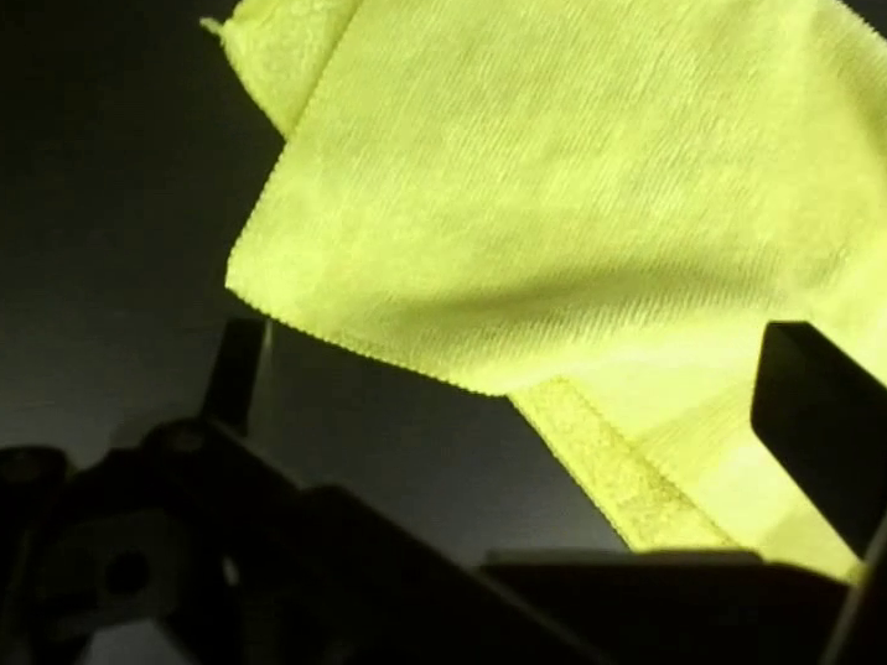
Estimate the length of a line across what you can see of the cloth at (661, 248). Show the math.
Actual span ≈ 15.7 cm
Endpoints: (531, 423), (843, 6)
Span in pixels = √((843 - 531)² + (423 - 6)²) = 521 px
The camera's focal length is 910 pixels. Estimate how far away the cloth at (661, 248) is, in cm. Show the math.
Depth = focal length · actual span / span in pixels = 910 · 15.7 / 521 = 27.4 cm
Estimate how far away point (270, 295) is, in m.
0.282
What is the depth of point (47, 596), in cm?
9.9
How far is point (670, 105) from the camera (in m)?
0.274
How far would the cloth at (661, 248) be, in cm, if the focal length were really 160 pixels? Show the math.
Depth = focal length · actual span / span in pixels = 160 · 15.7 / 521 = 4.8 cm
